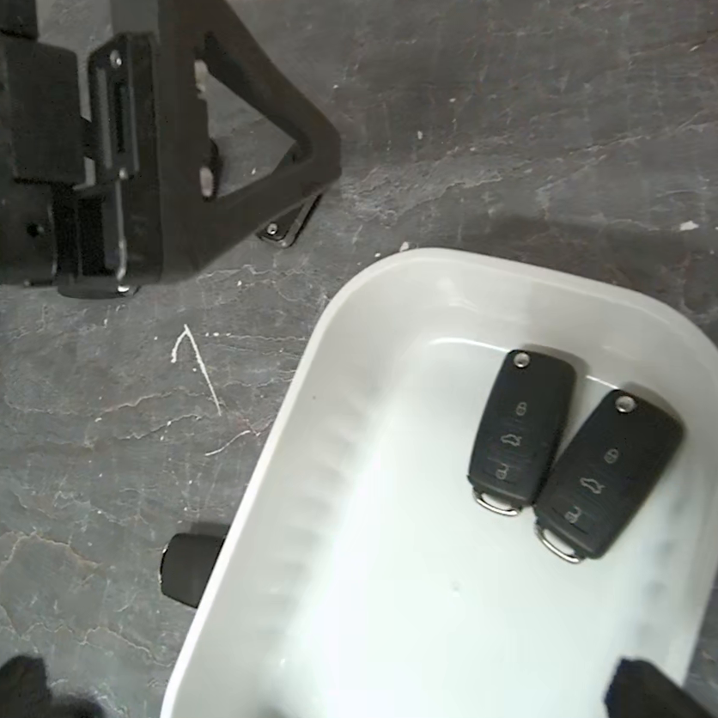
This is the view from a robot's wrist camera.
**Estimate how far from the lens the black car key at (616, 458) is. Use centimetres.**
Looking through the camera, the black car key at (616, 458) is about 23.3cm away.

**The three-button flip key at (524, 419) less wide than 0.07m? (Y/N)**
Y.

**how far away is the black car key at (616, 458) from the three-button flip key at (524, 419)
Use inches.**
Measured in 3D, the distance from the three-button flip key at (524, 419) to the black car key at (616, 458) is 1.5in.

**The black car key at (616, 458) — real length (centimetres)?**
A ruler laid along the black car key at (616, 458) would read about 6.9cm.

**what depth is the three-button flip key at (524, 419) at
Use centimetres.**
In camera coordinates, the three-button flip key at (524, 419) has a depth of 25.3cm.

